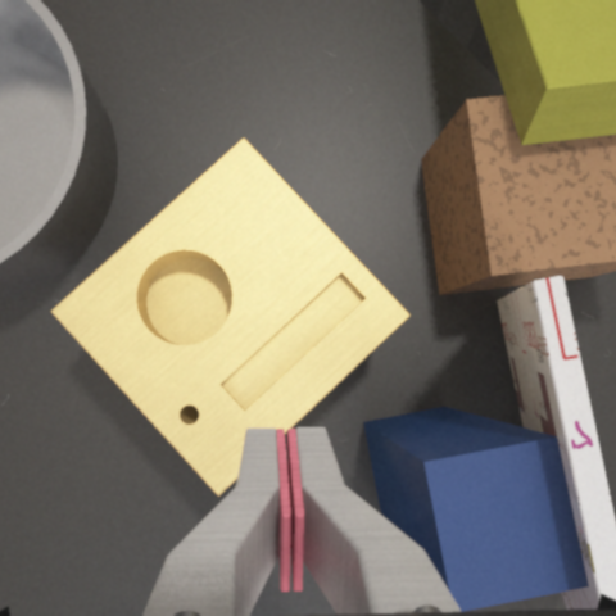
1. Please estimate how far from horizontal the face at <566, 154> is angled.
0 degrees
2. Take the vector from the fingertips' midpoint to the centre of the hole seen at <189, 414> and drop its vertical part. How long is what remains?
3 cm
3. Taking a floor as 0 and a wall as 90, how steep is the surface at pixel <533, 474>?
0 degrees
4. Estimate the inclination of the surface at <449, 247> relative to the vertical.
0 degrees
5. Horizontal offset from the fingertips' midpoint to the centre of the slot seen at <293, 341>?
3 cm
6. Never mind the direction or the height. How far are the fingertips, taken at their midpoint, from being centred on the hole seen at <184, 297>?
6 cm
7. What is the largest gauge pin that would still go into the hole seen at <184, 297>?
3 cm
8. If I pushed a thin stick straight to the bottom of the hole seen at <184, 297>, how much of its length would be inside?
2 cm
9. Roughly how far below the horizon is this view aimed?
85 degrees
